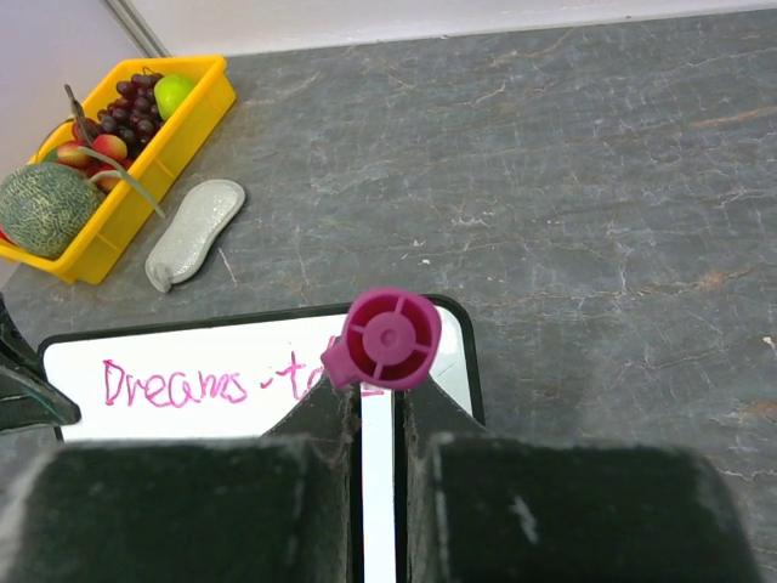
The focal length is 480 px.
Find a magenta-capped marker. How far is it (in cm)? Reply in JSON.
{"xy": [386, 345], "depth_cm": 8.1}
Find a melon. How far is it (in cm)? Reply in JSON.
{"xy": [50, 201], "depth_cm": 53.5}
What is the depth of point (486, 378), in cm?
37.4
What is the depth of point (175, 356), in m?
0.295
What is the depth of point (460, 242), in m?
0.448
